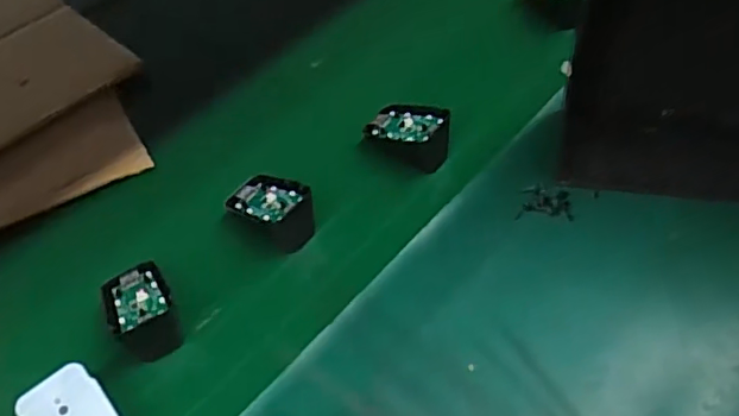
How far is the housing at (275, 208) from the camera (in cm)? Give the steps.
Opposite edges: (241, 185), (312, 237)
True size ≈ 6.7 cm
Apparent size = √((312 - 241)² + (237 - 185)²) = 88 px
Focal length ≈ 680 px
Distance from the camera = focal length · true size / apparent size = 680 · 6.7 / 88 = 51.8 cm
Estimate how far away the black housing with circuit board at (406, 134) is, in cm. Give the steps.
Opposite edges: (363, 138), (449, 138)
True size ≈ 7.1 cm
Apparent size = 449 - 363 = 86 px
Distance from the camera = focal length · true size / apparent size = 680 · 7.1 / 86 = 56.1 cm
